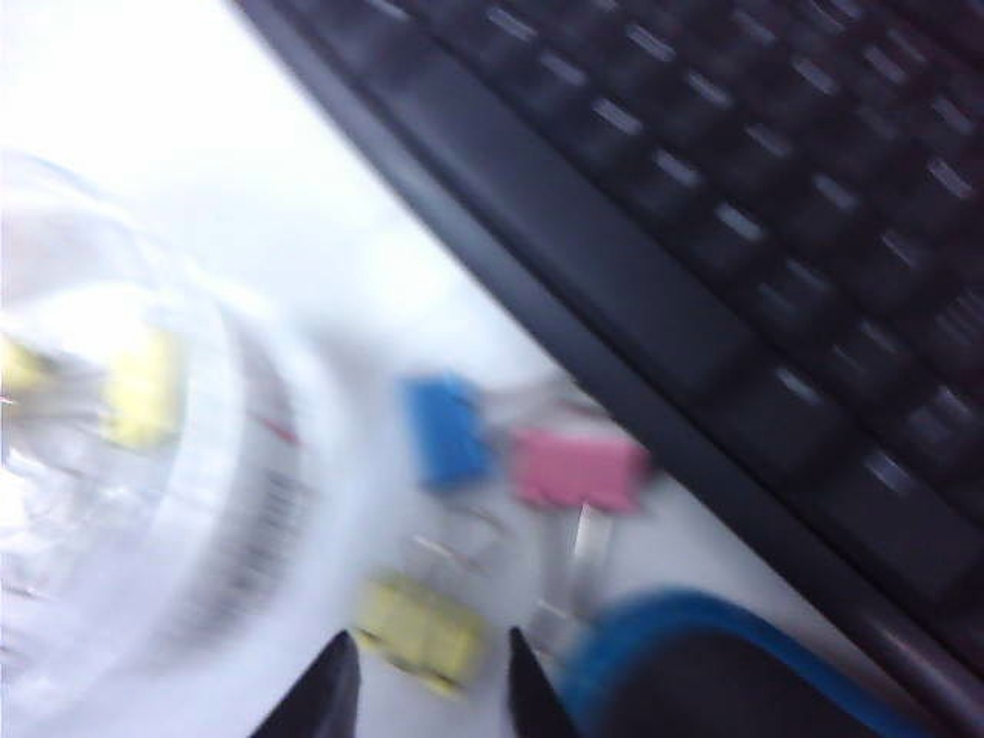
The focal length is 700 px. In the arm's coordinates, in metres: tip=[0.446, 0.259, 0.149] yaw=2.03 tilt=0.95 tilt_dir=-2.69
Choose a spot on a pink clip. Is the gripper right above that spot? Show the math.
Pink clip: pixel (580, 469)
Going straight down, the gripper lands at: (456, 646)
Offset right in the picture ≈ 0.026 m
Offset up in the picture ≈ 0.036 m
Picture right, in the arm's axes = (cos(yaw), sin(yaw)) = (cos(2.03), sin(2.03)) = (-0.443, 0.896)
Picture up, in the arm's axes = (-sin(yaw), cos(yaw)) = (-0.896, -0.443)
Move = offset right × picture right + offset up × picture up = 0.026 × (-0.443, 0.896) + 0.036 × (-0.896, -0.443) = (-0.044, 0.007) m
New position = tip + move = (0.446, 0.259) + (-0.044, 0.007) = (0.402, 0.266) m
Length of the move = √((-0.044)² + 0.007²) = 0.045 m
Lined up (within 0.02 m)? 0.045 ≥ 0.02, so no
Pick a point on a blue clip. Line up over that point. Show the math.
Blue clip: pixel (448, 432)
Going straight down, the gripper lands at: (456, 646)
Offset right in the picture ≈ -0.004 m
Offset up in the picture ≈ 0.044 m
Picture right, in the arm's axes = (cos(yaw), sin(yaw)) = (cos(2.03), sin(2.03)) = (-0.443, 0.896)
Picture up, in the arm's axes = (-sin(yaw), cos(yaw)) = (-0.896, -0.443)
Move = offset right × picture right + offset up × picture up = -0.004 × (-0.443, 0.896) + 0.044 × (-0.896, -0.443) = (-0.038, -0.023) m
New position = tip + move = (0.446, 0.259) + (-0.038, -0.023) = (0.408, 0.236) m
Length of the move = √((-0.038)² + (-0.023)²) = 0.044 m
Lined up before moving (within 0.02 m)? 0.044 ≥ 0.02, so no
